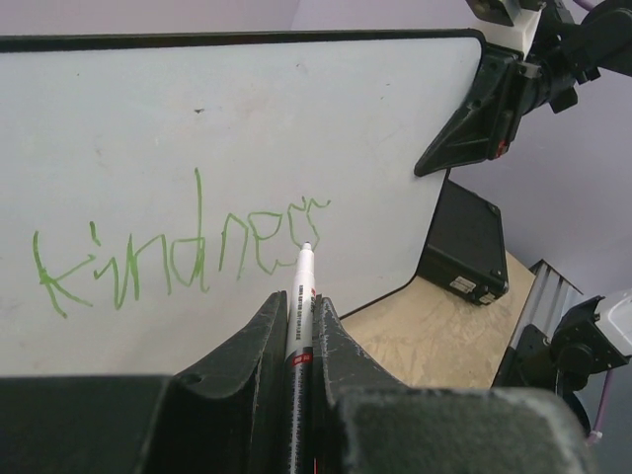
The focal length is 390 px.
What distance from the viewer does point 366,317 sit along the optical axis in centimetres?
51.1

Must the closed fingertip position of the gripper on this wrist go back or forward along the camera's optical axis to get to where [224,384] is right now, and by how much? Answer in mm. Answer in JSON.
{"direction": "back", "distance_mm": 86}

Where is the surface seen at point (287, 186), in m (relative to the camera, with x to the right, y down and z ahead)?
(-0.026, -0.041, 0.290)

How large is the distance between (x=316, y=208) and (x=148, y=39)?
17.4cm

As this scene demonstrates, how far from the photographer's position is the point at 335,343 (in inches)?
3.64

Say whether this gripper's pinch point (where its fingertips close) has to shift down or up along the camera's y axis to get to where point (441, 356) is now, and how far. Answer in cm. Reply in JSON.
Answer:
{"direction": "down", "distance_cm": 13.5}

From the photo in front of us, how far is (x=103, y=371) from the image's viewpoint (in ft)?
0.917

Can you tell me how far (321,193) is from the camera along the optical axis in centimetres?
31.5

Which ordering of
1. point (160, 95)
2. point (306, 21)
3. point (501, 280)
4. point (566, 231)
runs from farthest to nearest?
point (306, 21)
point (566, 231)
point (501, 280)
point (160, 95)

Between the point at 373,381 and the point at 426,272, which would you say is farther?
the point at 426,272

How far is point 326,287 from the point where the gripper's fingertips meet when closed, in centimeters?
24.9

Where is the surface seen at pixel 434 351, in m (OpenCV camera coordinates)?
(0.153, 0.151, 0.523)

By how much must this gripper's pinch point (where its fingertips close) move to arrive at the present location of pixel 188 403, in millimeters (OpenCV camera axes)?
(-4, -10, -115)

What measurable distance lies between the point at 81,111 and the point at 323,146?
0.517 ft

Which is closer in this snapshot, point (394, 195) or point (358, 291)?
point (394, 195)

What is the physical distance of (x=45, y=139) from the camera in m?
0.184

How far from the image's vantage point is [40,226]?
0.666 feet

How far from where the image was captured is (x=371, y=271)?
43.1cm

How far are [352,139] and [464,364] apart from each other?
0.380m

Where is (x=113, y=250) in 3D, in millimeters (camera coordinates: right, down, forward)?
(-128, 6, 234)

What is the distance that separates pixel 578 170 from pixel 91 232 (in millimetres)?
731

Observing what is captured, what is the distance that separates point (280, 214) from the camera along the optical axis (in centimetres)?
30.2

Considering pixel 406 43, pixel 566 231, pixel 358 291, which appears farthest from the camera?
pixel 566 231

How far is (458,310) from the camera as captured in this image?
59.0 centimetres

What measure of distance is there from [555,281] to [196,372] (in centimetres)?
82.0

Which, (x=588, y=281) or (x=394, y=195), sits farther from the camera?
(x=588, y=281)

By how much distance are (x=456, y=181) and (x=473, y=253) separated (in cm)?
25.4
